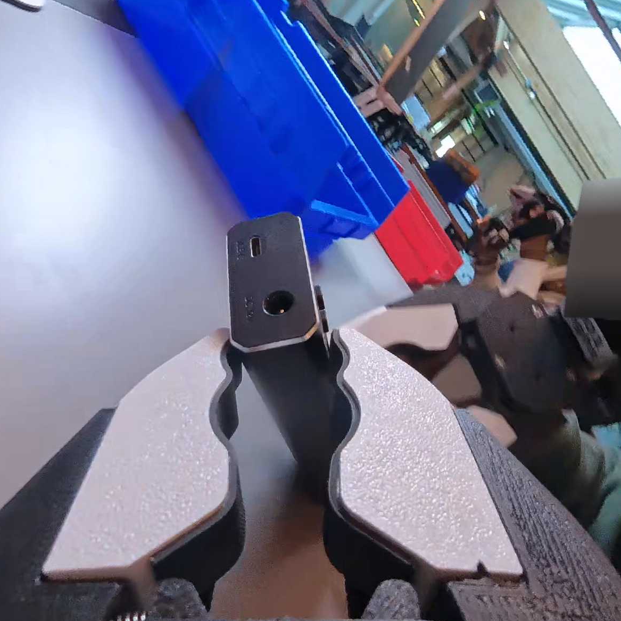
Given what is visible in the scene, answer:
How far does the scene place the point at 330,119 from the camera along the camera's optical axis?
1.109 feet

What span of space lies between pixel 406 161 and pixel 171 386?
1.546 metres

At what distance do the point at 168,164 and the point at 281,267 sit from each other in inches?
9.57

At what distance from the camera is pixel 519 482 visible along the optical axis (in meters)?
0.076

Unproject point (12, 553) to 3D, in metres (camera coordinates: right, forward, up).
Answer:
(-0.045, 0.058, -0.037)

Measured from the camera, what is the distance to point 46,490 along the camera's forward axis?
0.223ft

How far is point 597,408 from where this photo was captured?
1059mm

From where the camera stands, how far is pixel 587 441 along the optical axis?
411mm

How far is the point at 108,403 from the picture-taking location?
169mm

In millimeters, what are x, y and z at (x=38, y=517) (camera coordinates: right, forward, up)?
(-45, 63, -34)

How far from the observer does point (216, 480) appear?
73 millimetres

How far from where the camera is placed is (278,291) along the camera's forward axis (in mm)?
122

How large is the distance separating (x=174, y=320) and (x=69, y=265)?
58 mm

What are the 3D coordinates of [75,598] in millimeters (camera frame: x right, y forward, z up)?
(-33, 52, -40)

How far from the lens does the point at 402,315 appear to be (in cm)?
25.1
